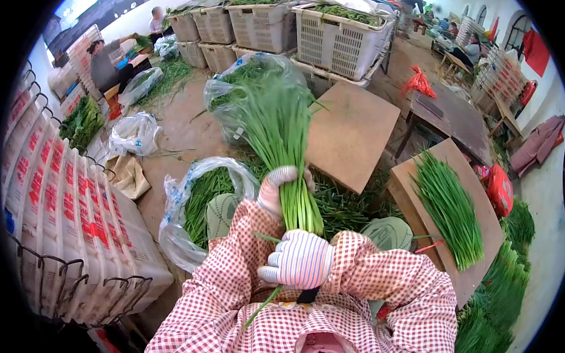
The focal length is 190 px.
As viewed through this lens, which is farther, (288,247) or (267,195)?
(267,195)

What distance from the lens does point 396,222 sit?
1.465 feet

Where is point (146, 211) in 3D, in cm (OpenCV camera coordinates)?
(-84.1, 20.7, 93.4)

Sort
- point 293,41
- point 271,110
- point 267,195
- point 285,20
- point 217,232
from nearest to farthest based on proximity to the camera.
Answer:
point 267,195 → point 271,110 → point 217,232 → point 285,20 → point 293,41

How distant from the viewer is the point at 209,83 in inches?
32.76

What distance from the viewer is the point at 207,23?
108.2 cm

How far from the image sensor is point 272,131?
1.155 feet

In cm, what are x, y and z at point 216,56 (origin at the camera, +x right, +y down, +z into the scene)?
(-58.1, -103.9, 133.5)

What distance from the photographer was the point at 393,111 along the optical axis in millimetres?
794

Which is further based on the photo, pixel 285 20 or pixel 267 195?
pixel 285 20

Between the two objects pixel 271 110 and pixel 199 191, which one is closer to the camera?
pixel 271 110

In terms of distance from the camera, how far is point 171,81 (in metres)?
1.665

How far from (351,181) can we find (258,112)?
382mm

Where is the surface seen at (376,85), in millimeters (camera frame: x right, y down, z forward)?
(828, -820, 1393)

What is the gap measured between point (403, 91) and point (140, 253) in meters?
2.316

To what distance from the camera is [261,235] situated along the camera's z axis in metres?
0.318

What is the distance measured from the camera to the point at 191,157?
44.89 inches

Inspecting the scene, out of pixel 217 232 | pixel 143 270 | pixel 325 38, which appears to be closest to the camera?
pixel 217 232

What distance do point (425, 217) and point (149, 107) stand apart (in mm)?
2216

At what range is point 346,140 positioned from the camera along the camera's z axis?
2.151 feet

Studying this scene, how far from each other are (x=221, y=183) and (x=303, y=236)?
67.6 centimetres

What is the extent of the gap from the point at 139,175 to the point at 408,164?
58.74 inches

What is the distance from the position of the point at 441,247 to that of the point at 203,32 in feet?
6.770
